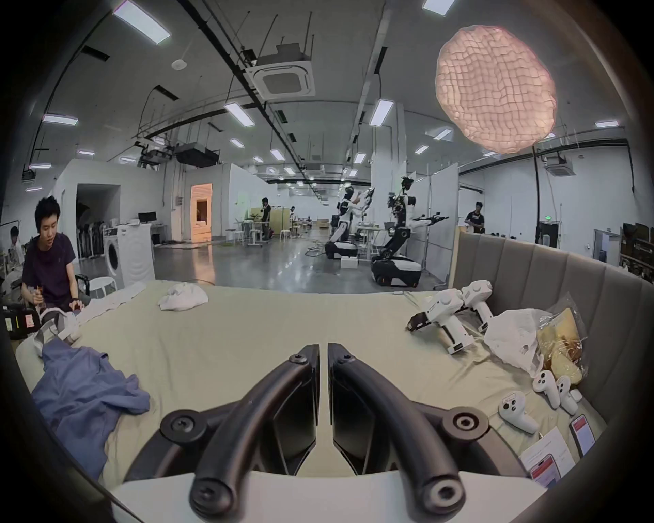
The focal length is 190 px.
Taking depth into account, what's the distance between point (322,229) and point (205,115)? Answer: ~5.26 m
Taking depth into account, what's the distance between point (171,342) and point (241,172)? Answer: ~7.54 m
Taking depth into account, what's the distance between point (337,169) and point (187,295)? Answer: ~7.53 m
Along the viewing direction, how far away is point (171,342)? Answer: ~0.44 m
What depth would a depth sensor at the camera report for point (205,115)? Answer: ~3.39 m
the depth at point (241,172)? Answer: ~6.41 m
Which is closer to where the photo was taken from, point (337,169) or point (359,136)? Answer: Point (359,136)
